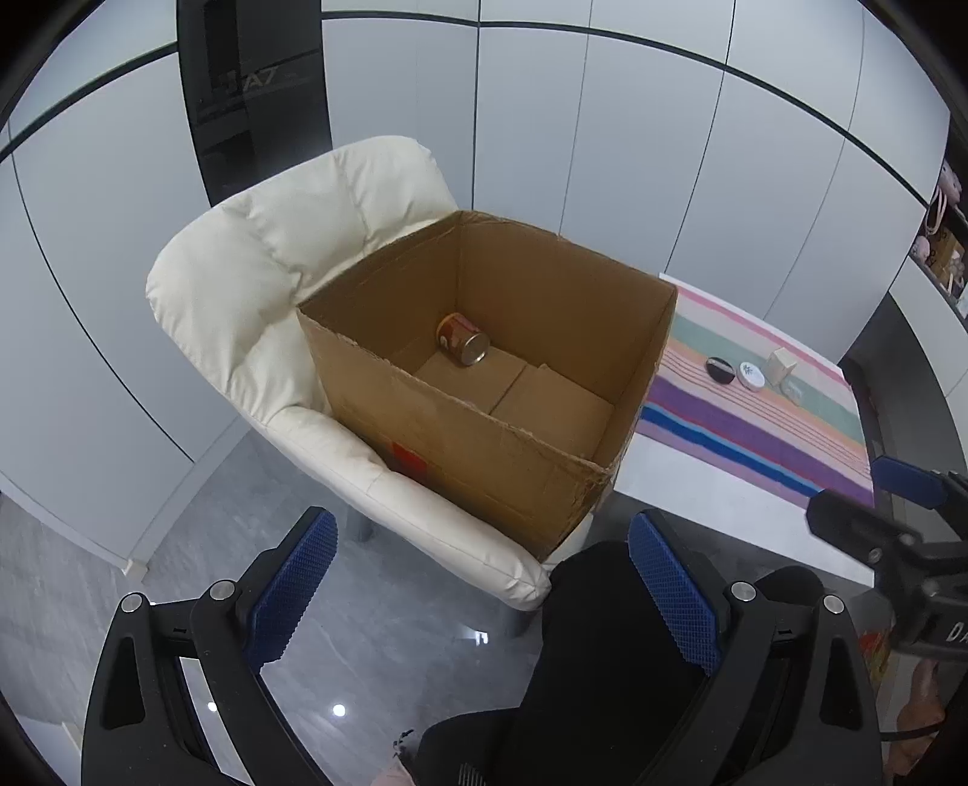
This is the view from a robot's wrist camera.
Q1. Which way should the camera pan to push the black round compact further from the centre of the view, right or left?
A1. left

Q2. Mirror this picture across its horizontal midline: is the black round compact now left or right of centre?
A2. right

